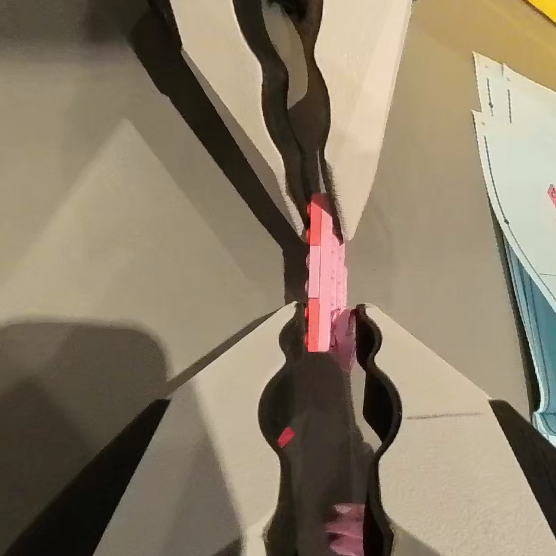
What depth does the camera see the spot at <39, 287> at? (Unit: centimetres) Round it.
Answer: Around 14 centimetres.
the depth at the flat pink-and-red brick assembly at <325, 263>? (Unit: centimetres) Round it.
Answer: Roughly 14 centimetres.
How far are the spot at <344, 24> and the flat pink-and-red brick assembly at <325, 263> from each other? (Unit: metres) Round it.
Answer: About 0.06 metres, straight-line.
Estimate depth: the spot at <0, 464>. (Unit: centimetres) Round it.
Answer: 12 centimetres, roughly.
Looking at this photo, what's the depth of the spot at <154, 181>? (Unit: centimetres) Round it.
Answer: It's roughly 16 centimetres from the lens.
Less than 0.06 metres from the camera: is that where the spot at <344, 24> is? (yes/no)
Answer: No
